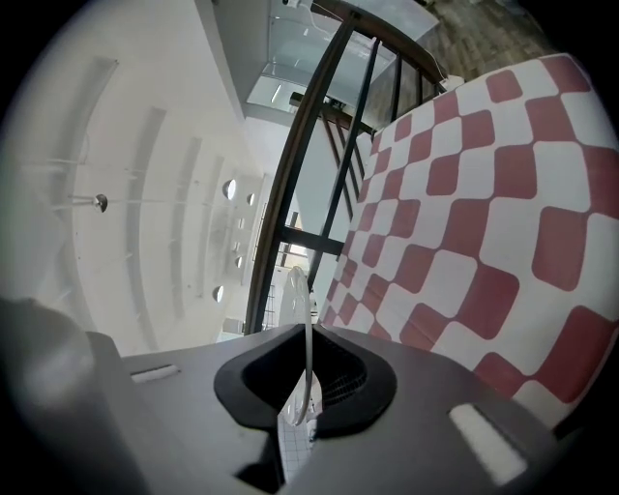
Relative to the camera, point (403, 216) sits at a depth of 0.276 m.
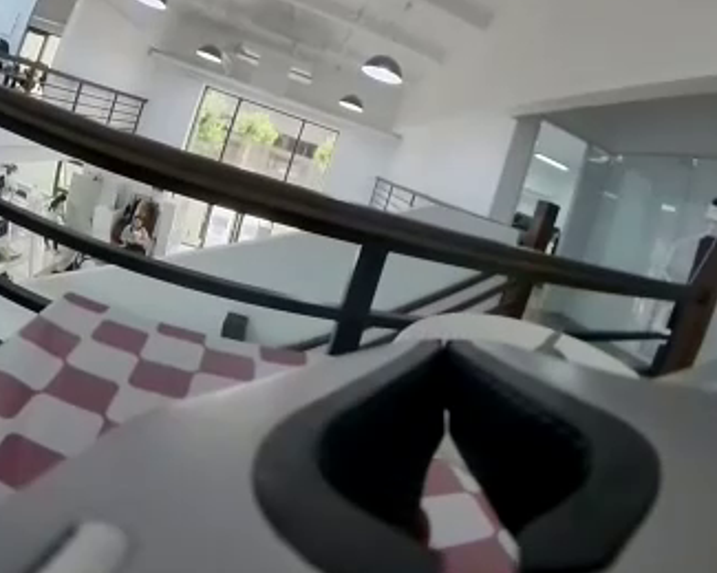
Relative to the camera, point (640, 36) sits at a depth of 1.226 m.
